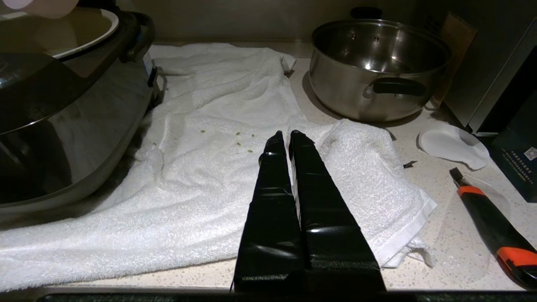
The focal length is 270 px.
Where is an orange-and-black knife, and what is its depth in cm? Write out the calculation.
Pixel: (508, 244)
Opposite edges: (483, 239), (505, 218)
Apparent size = √((505 − 483)² + (239 − 218)²) = 30 px
Real size ≈ 3.8 cm
Depth = focal length × real size ÷ apparent size = 270 × 3.8 ÷ 30 = 34.2 cm
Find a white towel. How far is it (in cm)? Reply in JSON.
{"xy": [161, 221], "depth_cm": 33.5}
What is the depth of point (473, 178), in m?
0.406
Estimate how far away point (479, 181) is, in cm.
40.9
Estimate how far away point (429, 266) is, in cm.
31.1
